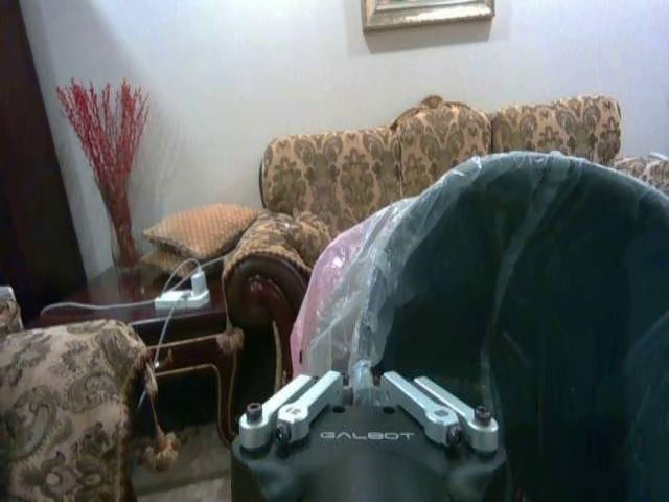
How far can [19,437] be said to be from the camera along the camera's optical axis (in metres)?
0.664

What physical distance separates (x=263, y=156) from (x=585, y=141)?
1.782 metres

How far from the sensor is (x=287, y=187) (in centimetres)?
176.1

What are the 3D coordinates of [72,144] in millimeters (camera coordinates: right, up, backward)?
(-1503, 467, -1926)

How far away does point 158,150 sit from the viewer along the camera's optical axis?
6.479 feet

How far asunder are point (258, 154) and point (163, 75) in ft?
1.991

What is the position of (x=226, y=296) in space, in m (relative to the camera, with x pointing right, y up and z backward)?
(-0.405, -0.116, -1.248)

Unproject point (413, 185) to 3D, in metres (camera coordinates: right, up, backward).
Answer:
(0.414, 0.278, -1.835)

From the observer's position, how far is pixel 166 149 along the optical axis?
1978mm

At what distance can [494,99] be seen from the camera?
2.122 m

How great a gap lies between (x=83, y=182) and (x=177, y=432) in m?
1.284

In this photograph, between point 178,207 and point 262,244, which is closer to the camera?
point 262,244

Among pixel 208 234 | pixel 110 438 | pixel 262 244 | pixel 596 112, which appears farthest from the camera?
pixel 596 112

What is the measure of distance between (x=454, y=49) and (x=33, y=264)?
8.045ft

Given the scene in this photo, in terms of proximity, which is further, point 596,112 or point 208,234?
point 596,112

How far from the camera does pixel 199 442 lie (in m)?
1.484

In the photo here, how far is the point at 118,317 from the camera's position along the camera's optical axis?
1366 mm

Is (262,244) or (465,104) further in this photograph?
(465,104)

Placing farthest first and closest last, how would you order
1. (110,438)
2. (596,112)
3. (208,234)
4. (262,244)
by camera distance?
(596,112) → (208,234) → (262,244) → (110,438)

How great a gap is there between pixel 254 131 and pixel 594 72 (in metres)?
2.171

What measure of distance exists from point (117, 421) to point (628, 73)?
9.841 feet

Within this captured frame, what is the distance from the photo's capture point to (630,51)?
84.71 inches

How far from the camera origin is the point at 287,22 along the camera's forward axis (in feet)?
6.315
